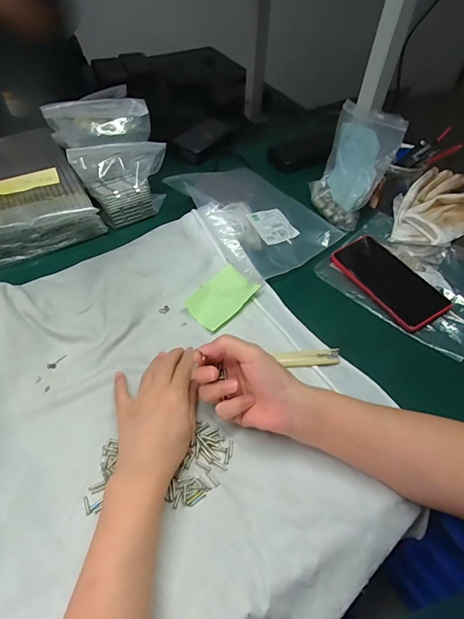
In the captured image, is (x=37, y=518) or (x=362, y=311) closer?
(x=37, y=518)

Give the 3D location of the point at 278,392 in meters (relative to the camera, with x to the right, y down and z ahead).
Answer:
(0.043, 0.077, 0.339)

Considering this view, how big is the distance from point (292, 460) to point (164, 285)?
0.916 feet

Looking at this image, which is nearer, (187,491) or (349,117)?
(187,491)

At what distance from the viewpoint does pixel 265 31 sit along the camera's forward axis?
73.5 cm

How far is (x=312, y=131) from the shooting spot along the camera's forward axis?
755 mm

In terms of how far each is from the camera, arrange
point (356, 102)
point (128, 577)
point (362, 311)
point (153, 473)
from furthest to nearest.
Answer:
point (356, 102), point (362, 311), point (153, 473), point (128, 577)

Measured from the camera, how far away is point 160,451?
1.082 feet

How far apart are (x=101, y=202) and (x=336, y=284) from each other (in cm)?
38.2

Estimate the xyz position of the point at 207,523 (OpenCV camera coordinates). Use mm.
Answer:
(-22, 194, 333)

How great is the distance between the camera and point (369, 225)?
0.607 metres

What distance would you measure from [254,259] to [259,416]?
0.827 feet

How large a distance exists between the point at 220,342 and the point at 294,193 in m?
0.445

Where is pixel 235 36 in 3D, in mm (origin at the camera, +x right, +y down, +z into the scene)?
(7, -579, 779)

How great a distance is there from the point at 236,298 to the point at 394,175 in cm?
32.7

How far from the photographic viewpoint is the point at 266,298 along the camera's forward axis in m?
0.506

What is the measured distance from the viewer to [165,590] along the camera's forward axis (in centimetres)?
29.9

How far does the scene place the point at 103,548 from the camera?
0.274m

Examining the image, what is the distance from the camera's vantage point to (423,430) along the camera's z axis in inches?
12.82

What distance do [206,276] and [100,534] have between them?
0.330 m

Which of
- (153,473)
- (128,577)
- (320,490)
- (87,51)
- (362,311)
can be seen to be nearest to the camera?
(128,577)

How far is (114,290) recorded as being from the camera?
19.33 inches
